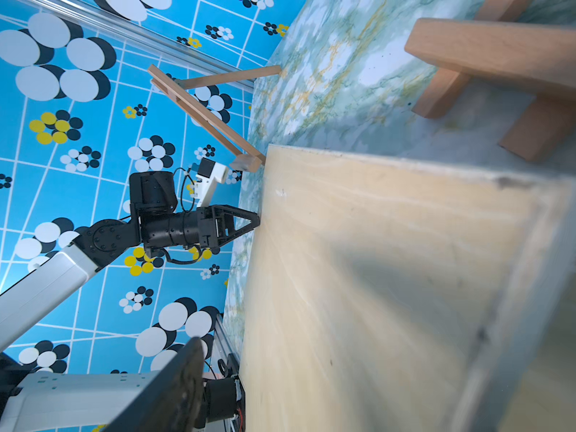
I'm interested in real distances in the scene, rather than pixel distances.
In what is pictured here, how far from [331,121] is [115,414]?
332mm

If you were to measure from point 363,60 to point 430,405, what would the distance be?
319 millimetres

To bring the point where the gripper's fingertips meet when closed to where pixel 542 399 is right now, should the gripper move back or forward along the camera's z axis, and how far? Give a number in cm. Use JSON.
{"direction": "forward", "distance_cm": 2.4}

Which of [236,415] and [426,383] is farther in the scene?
[236,415]

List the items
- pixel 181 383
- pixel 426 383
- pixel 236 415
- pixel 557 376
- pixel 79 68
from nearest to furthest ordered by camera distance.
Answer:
pixel 426 383 < pixel 181 383 < pixel 557 376 < pixel 236 415 < pixel 79 68

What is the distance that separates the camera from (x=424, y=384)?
0.067 metres

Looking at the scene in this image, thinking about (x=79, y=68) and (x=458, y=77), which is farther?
(x=79, y=68)

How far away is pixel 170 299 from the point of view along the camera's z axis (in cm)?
71.9

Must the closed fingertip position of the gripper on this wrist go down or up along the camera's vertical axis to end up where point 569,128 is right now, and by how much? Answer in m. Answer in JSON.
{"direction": "up", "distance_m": 0.091}

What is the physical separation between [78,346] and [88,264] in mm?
417

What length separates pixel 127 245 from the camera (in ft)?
1.294

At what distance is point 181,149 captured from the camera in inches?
29.14

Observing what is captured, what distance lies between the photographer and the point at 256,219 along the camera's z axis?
0.450 m

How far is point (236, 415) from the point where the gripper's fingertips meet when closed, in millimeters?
473

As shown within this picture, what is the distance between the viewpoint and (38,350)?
1.926 ft

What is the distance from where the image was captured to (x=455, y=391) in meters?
0.137

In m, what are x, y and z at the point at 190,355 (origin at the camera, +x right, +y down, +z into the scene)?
(-0.038, 0.050, 0.094)

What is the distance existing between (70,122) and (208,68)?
1.314ft

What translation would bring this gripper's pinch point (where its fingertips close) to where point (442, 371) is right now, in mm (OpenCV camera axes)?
(91, 37, 48)

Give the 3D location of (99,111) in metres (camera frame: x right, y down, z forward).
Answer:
(-0.511, -0.264, 0.641)

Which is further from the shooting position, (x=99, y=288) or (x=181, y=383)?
(x=99, y=288)

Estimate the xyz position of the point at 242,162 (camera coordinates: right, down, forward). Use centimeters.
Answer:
(-10.0, -11.2, 53.8)

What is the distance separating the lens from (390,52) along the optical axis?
0.251 meters

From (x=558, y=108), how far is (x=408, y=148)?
0.317 ft

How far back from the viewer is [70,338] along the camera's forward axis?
614 mm

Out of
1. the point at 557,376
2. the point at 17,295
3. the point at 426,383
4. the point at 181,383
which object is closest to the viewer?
the point at 426,383

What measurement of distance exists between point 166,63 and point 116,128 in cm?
23.5
